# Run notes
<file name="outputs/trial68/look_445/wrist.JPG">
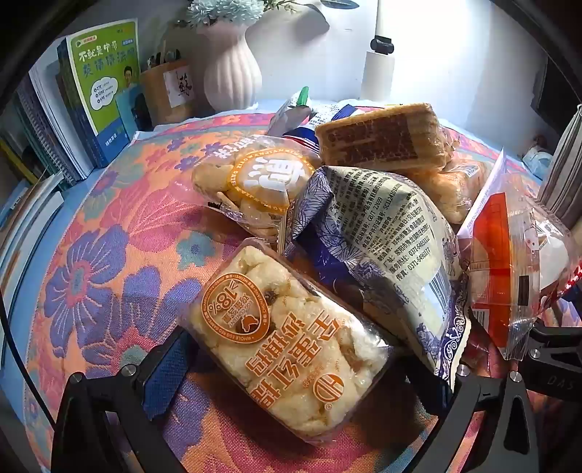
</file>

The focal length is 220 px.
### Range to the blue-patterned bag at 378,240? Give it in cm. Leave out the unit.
7.8

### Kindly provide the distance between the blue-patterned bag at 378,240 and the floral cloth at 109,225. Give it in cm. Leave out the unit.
20.5

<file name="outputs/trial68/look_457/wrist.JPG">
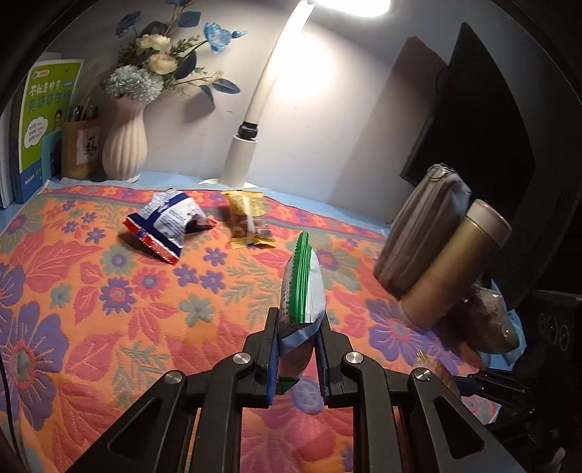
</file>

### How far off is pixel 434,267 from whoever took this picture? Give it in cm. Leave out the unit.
26.1

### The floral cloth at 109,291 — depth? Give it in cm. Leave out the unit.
15.7

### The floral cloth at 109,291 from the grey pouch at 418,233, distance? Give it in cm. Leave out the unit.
36.6

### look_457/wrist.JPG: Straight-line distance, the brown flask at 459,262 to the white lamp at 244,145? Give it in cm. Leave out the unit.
37.8

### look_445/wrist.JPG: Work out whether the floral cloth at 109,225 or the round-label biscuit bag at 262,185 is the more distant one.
floral cloth

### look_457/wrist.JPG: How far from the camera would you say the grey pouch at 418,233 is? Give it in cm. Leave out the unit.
26.8

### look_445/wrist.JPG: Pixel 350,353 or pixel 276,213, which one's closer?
pixel 350,353

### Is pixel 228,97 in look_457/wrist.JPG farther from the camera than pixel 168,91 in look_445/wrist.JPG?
yes

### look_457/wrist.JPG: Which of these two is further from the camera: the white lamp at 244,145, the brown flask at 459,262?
white lamp

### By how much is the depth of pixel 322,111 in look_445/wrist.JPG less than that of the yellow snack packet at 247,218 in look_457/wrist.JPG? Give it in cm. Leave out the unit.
11.9

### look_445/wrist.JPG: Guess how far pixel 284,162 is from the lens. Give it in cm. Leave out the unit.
12.4

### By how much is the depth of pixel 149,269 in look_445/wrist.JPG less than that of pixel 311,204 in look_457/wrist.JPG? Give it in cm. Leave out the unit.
40.6

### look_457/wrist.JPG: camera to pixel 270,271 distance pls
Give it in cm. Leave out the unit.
27.2

